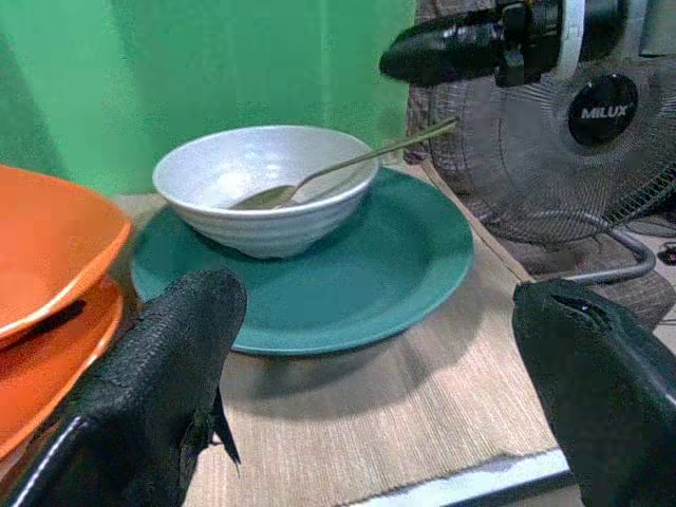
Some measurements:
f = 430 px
1. Tell me how far into the scene the spot at pixel [123, 196] sits, measured from the camera.
16.2 in
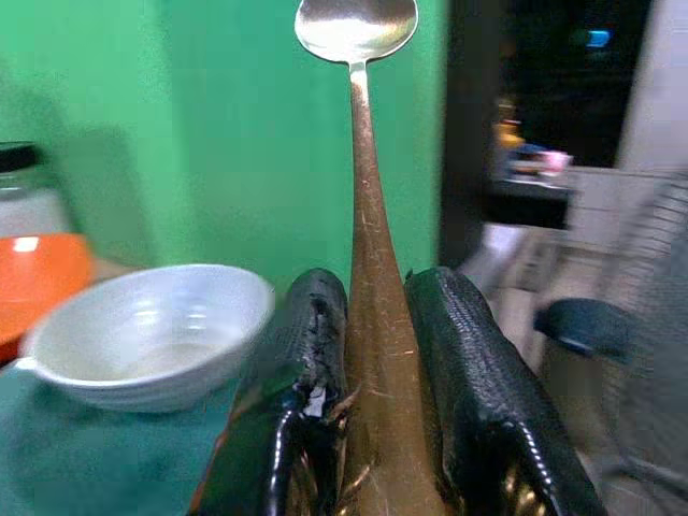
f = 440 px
2. Tell me how far into the scene the spot at pixel [127, 392] sits, measured from the camera.
9.5 in
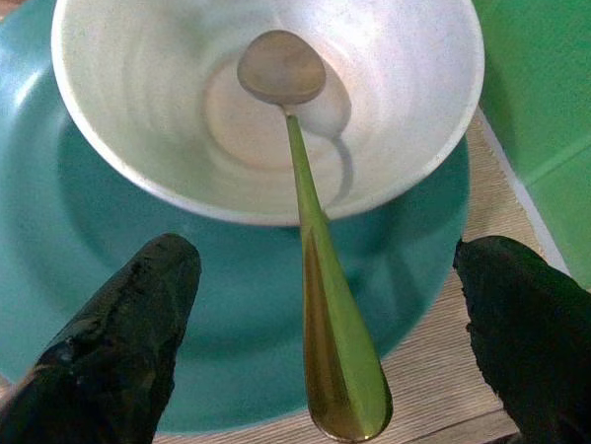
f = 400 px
3. Tell me how far into the scene the spot at pixel [376, 147] sits, measured from the camera.
6.6 in
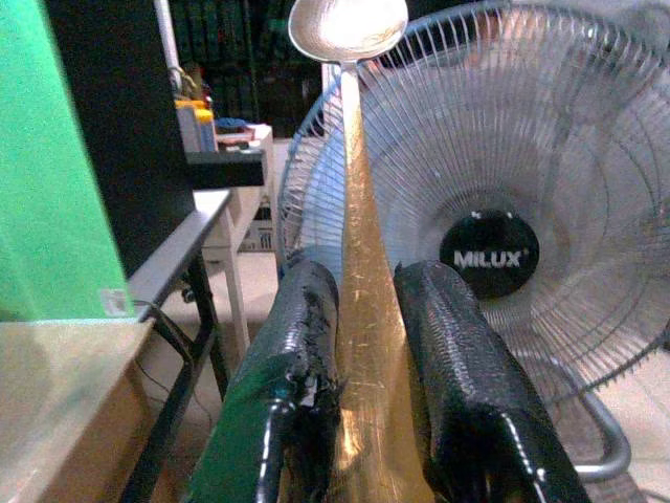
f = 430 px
4. Tell me how far into the scene the spot at pixel [358, 165] sits, measured from the camera.
4.6 in
